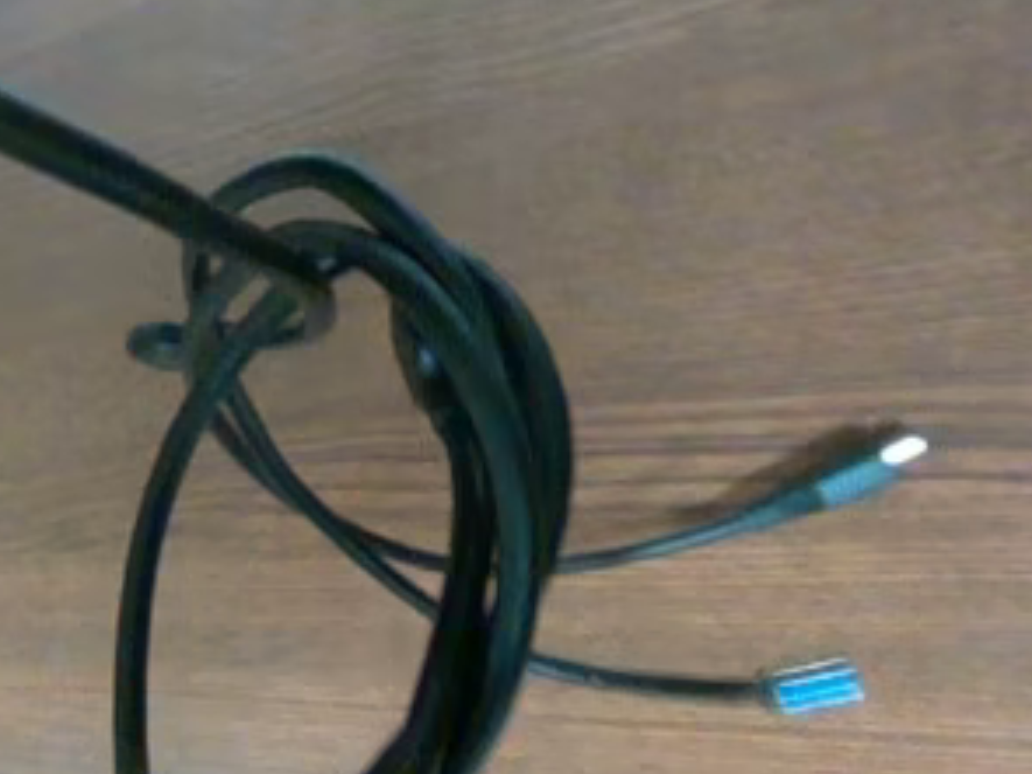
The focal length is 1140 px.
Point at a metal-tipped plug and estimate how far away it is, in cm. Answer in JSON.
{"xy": [816, 688], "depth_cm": 32.9}
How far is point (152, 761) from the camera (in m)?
0.452
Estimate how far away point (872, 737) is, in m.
0.318
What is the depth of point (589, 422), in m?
0.386
